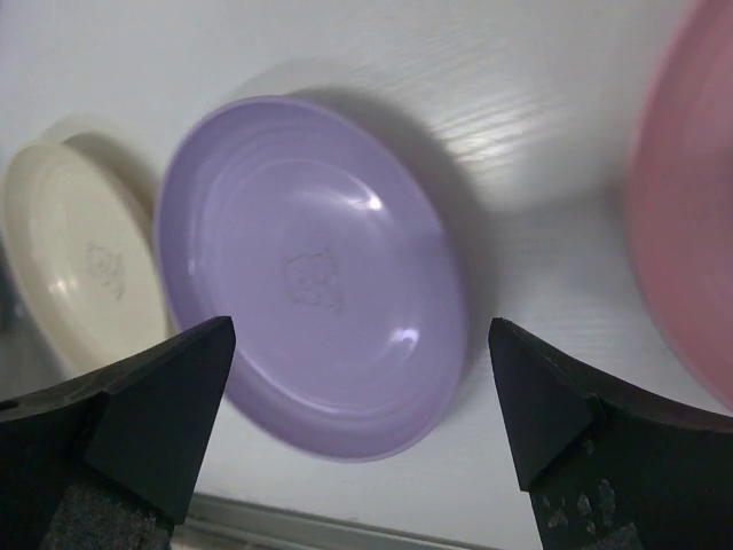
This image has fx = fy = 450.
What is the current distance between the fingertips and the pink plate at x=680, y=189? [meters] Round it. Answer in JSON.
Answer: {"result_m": 0.12}
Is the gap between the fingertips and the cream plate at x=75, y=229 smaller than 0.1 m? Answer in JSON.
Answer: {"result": false}
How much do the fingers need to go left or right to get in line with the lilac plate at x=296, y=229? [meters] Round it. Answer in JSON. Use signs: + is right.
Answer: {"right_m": -0.04}
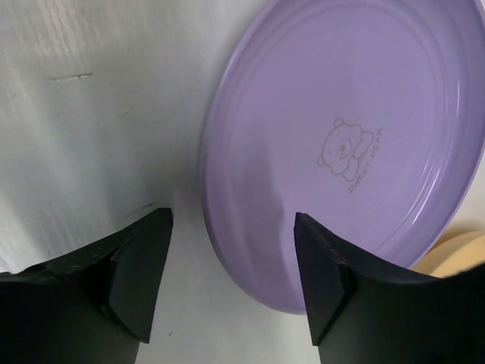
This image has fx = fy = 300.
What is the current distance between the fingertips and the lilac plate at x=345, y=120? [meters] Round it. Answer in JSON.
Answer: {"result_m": 0.09}
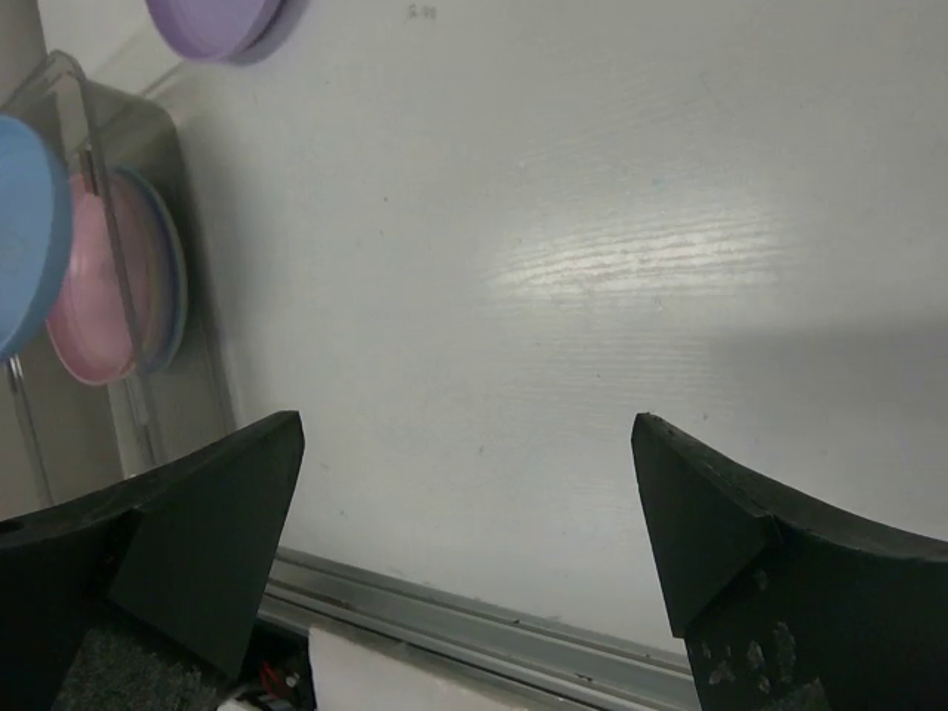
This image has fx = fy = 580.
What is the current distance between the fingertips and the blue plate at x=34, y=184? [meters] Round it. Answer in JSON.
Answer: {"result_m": 0.42}
